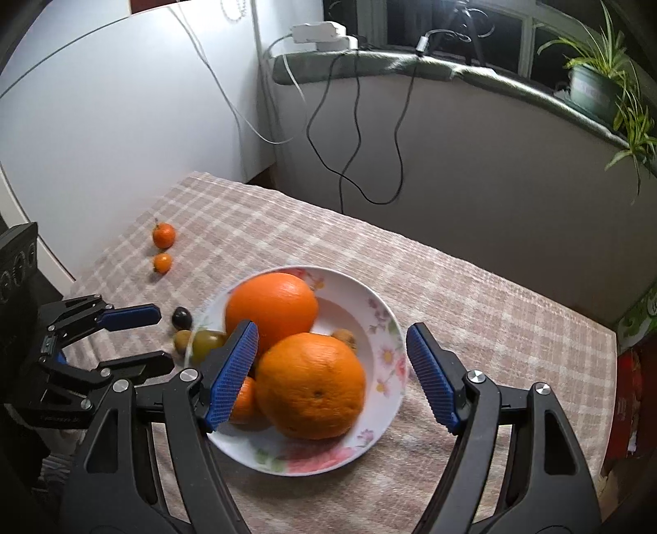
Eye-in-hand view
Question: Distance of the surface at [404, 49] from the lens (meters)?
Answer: about 0.391 meters

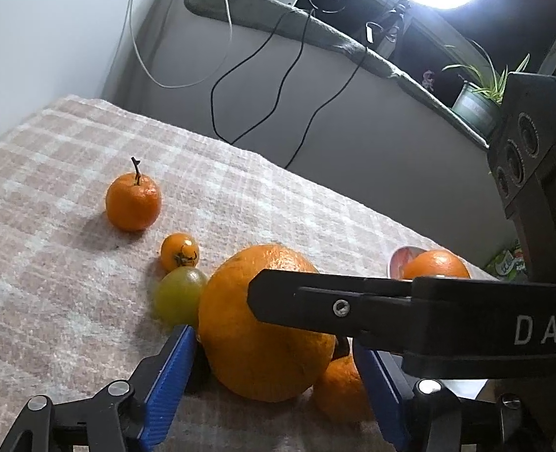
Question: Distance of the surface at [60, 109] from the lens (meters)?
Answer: about 0.231 meters

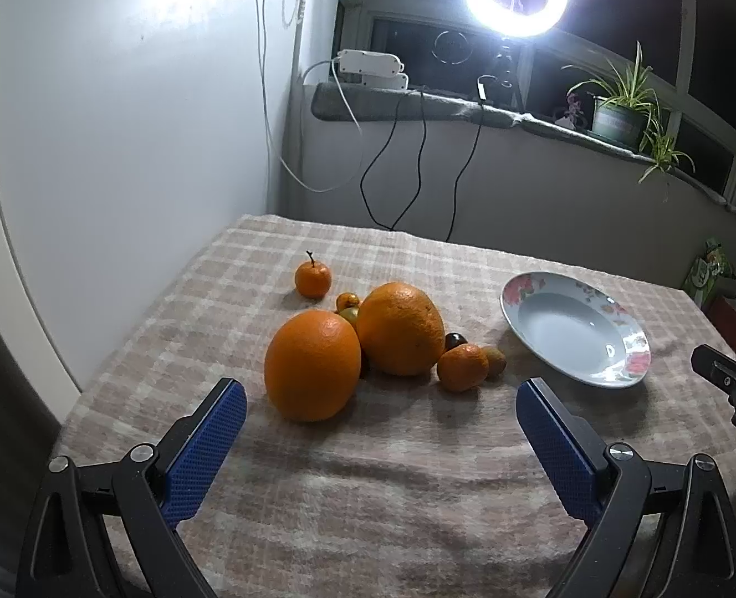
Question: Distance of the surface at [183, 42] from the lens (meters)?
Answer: about 0.248 meters

